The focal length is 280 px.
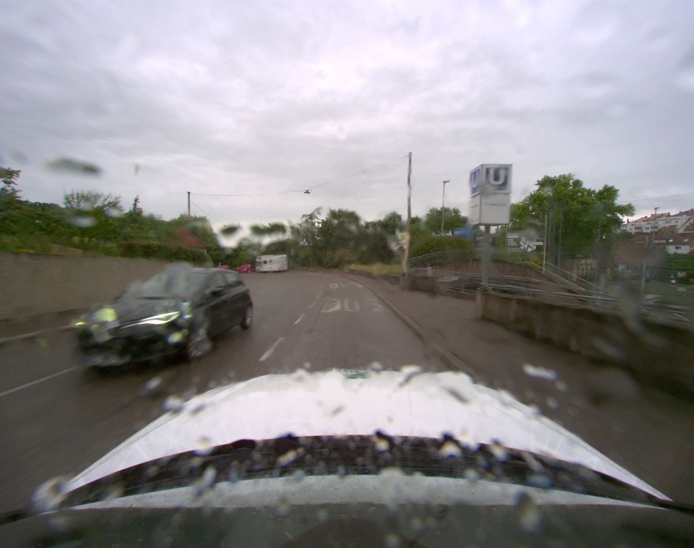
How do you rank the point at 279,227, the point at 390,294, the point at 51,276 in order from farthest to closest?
the point at 279,227, the point at 390,294, the point at 51,276

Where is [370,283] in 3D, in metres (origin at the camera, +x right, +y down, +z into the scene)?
(1.71, 0.71, 21.04)

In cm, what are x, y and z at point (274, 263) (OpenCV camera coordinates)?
(-1226, -167, 4720)

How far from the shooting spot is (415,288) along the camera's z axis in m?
16.6

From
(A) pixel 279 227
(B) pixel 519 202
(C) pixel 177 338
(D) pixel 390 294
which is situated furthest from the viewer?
(B) pixel 519 202

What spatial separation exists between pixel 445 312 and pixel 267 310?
601 cm

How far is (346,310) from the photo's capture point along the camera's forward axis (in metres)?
9.82

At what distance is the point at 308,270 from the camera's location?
151 ft

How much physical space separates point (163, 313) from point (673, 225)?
25564mm

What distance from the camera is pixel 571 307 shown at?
4475 mm

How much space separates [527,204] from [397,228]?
24.9 meters

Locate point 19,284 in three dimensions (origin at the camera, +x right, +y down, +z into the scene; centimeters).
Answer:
(-900, 29, 764)

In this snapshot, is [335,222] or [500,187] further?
[335,222]

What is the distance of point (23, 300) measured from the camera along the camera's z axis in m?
7.77

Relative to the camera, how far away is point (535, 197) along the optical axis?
5097cm

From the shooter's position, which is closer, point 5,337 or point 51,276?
point 5,337

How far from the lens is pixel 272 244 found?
5400 cm

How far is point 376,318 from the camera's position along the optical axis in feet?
26.9

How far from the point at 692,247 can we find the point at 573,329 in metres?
19.8

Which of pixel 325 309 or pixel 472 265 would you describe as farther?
pixel 472 265

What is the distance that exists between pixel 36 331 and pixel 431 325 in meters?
9.17

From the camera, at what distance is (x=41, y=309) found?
8.26 meters

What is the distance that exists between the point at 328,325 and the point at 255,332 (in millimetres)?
1807
